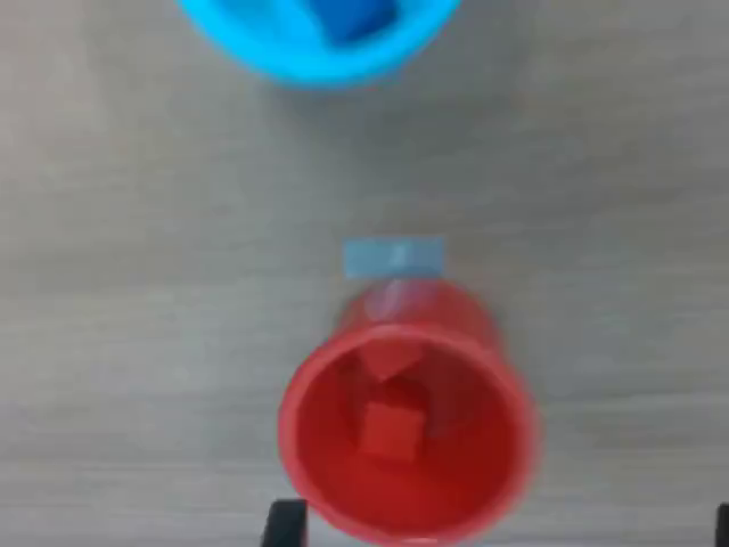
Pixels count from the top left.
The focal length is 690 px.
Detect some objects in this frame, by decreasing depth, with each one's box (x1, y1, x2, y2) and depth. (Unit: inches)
1. red cube: [359, 379, 427, 463], 12.4 in
2. red cup: [279, 279, 536, 546], 12.4 in
3. blue tape: [343, 237, 445, 279], 12.3 in
4. blue cup: [179, 0, 460, 88], 8.1 in

